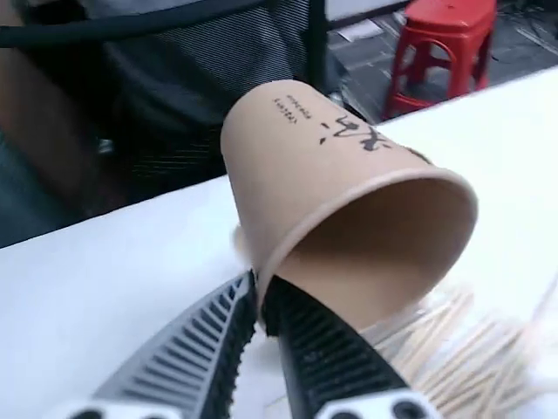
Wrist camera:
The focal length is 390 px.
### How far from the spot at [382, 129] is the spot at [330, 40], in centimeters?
166.3 cm.

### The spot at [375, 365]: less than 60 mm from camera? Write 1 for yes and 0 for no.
0

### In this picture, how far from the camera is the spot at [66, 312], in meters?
0.448 m.

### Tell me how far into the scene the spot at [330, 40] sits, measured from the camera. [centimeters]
202.8 cm.

